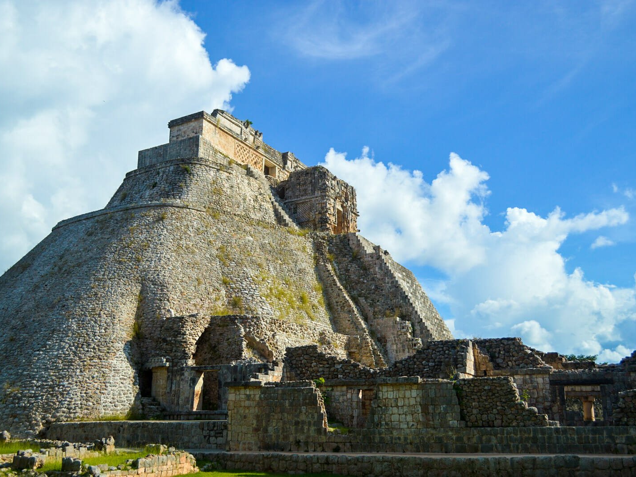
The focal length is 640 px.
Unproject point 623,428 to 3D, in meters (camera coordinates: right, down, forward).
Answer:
(5.59, 3.47, 11.84)

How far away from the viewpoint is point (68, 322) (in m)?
21.4

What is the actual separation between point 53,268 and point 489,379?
61.3 feet

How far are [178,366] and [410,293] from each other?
42.2 ft

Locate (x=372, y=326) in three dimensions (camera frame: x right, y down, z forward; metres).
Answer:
(2.36, 3.82, 28.00)

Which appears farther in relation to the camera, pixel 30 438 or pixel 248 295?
pixel 248 295

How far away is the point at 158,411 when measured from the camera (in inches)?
806

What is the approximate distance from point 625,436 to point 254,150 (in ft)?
96.5

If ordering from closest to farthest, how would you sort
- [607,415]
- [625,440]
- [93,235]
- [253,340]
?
[625,440] < [607,415] < [253,340] < [93,235]

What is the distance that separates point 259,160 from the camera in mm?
38689

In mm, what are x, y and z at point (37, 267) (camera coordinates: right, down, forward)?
(-11670, 1190, 26467)

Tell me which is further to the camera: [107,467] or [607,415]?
[607,415]

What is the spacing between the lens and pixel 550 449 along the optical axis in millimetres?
12275

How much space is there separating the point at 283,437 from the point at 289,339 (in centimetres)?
895

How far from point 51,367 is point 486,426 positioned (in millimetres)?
13625

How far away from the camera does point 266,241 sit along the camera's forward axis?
29959 millimetres

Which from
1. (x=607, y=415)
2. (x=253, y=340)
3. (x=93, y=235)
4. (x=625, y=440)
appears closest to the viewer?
(x=625, y=440)

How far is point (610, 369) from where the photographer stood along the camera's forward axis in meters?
17.1

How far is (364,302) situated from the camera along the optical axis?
2931 centimetres

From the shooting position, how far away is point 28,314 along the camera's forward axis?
22.9 metres

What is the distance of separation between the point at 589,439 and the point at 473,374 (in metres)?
5.65

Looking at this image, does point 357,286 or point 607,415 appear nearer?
point 607,415

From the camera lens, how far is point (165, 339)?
71.6 ft
